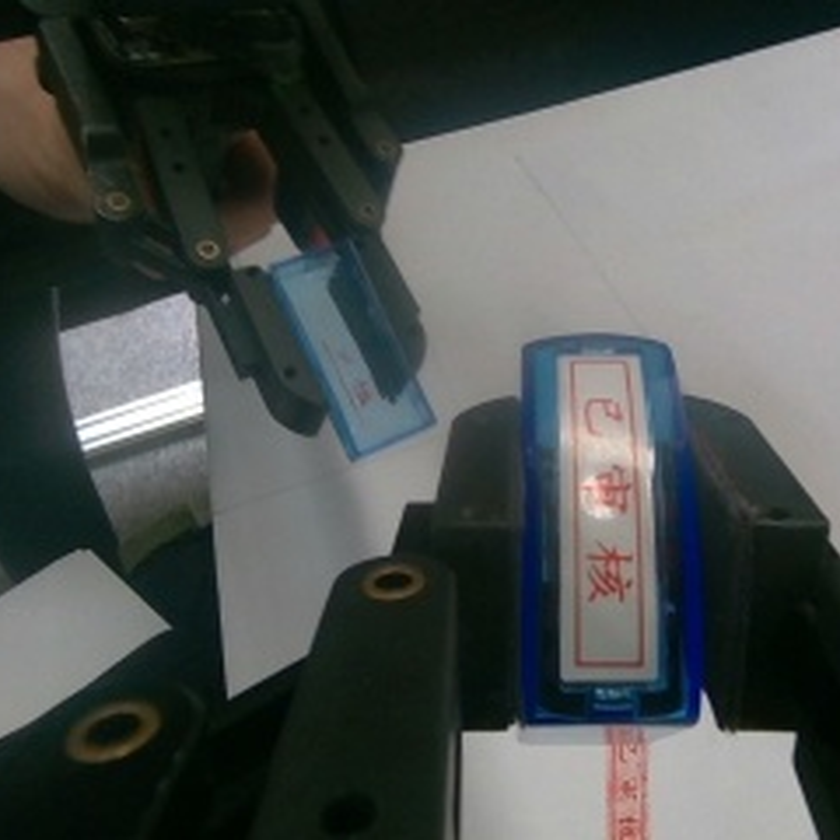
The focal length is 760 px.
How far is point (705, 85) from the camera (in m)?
0.49
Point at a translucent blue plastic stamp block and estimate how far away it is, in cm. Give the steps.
Location: (383, 411)
Endpoints: (305, 255), (394, 441)
Apparent size = √((394 - 305)² + (441 - 255)²) = 206 px
True size ≈ 5.1 cm
Distance from the camera = focal length × true size / apparent size = 760 × 5.1 / 206 = 18.8 cm
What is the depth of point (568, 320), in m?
0.36
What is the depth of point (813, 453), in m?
0.29
